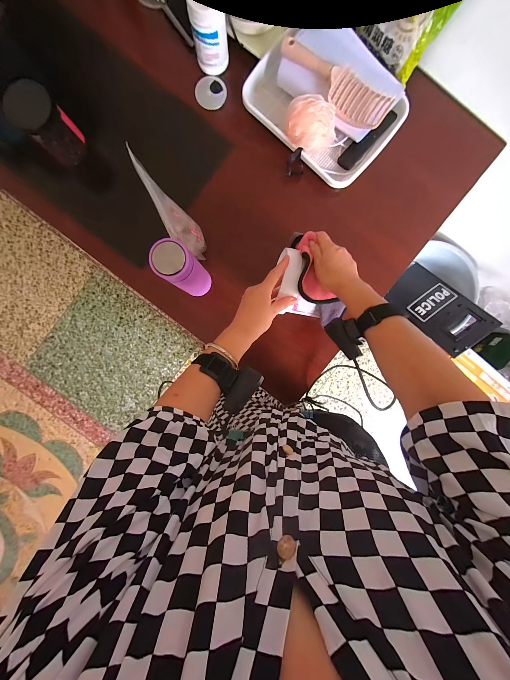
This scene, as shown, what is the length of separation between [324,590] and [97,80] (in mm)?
1020

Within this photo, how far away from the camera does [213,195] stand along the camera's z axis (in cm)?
52.5

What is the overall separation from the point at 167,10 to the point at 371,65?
1.484ft

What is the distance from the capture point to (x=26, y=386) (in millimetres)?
1303

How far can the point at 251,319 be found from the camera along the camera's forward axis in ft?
1.29

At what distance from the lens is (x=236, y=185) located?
20.99 inches

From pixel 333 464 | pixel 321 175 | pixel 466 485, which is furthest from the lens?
pixel 321 175

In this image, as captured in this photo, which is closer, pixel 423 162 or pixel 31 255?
pixel 423 162

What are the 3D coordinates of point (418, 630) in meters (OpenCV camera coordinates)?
(0.091, 0.162, 0.132)

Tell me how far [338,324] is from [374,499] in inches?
9.13

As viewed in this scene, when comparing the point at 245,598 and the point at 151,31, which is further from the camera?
the point at 151,31

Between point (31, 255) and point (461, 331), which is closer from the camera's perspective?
point (461, 331)

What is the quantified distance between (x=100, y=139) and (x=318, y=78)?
0.56 metres

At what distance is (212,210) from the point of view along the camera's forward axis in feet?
1.76

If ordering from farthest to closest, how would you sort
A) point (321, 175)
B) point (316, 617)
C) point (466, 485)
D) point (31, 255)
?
1. point (31, 255)
2. point (321, 175)
3. point (466, 485)
4. point (316, 617)

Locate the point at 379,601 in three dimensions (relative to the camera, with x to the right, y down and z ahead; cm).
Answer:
(7.7, 16.2, 14.7)

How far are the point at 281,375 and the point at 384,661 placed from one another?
489 mm

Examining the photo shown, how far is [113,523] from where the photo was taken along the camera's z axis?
0.634 feet

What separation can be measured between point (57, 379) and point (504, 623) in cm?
170.8

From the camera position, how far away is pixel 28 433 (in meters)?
1.34

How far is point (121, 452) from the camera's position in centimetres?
25.1

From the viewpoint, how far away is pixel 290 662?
0.13 metres

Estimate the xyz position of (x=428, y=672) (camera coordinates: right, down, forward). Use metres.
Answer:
(0.087, 0.166, 0.119)
